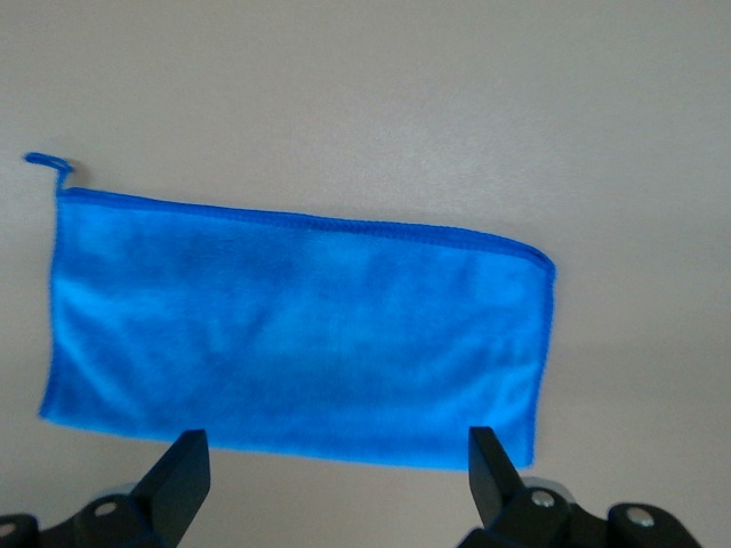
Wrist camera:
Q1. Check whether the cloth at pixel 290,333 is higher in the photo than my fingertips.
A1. yes

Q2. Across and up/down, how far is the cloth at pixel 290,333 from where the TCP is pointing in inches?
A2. left by 1.4; up by 0.5

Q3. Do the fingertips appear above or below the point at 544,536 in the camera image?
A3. above

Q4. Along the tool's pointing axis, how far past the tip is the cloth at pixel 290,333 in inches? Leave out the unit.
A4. 4.2

